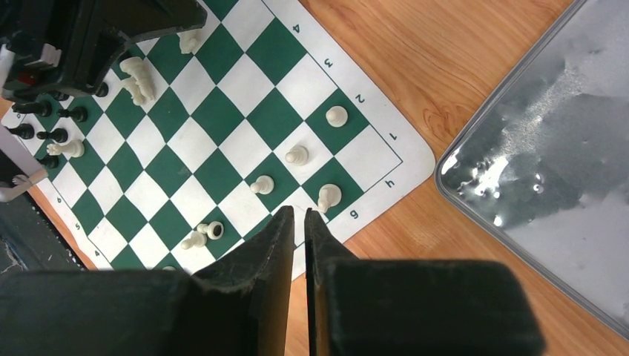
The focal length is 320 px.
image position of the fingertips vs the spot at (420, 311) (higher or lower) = Higher
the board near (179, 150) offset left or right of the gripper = Left: 4.5 in
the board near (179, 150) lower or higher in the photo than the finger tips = Higher
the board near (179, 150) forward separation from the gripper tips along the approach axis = 4.8 in
